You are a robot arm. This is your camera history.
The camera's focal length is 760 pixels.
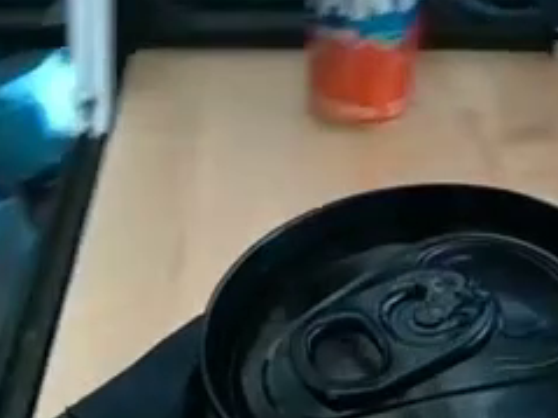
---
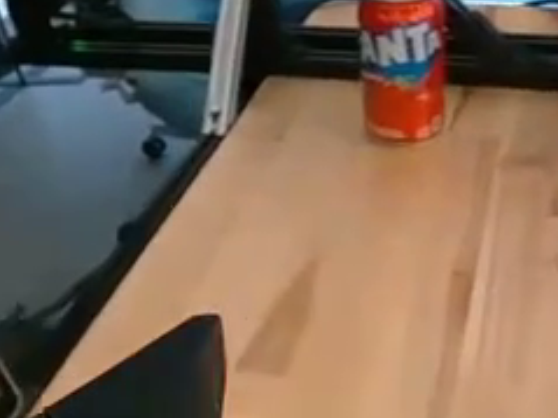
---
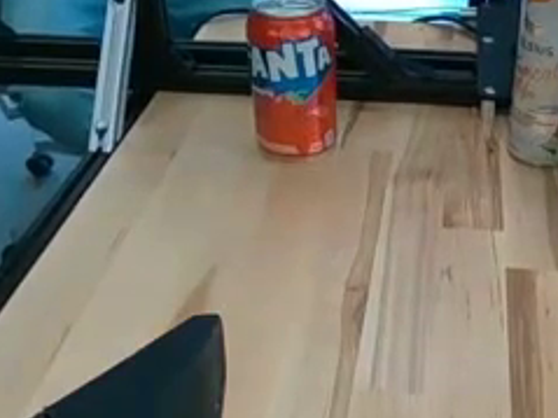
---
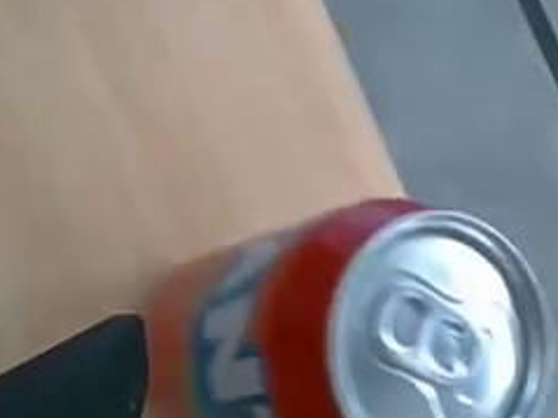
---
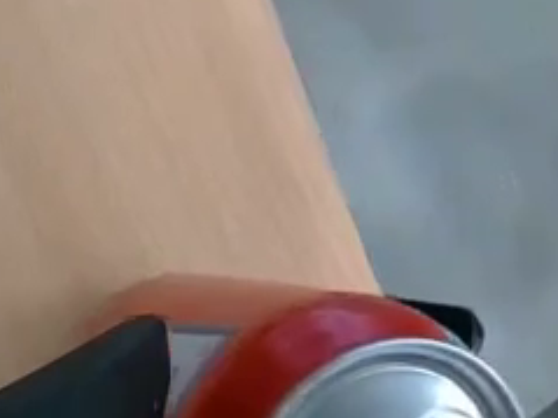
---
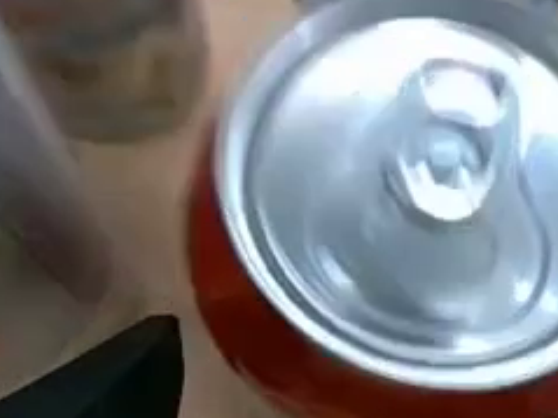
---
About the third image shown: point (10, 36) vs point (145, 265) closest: point (145, 265)
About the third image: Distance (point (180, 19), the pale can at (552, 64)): 0.365m
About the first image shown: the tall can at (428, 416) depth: 0.079m
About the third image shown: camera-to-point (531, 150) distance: 0.581m
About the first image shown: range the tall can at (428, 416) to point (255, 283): 0.031m
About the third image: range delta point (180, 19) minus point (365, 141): 0.103m
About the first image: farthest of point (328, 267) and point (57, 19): point (57, 19)
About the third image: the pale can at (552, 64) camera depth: 0.533m
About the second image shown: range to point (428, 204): 0.541m
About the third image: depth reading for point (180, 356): 0.092m
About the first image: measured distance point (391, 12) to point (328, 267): 0.338m
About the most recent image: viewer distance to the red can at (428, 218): 0.092m
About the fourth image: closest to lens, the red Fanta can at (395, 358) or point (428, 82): the red Fanta can at (395, 358)
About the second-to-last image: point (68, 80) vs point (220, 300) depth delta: 0.050m
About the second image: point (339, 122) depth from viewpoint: 0.649m
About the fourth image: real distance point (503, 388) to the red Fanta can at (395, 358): 0.028m
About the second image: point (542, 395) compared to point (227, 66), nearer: point (542, 395)
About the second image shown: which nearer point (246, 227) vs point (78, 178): point (246, 227)
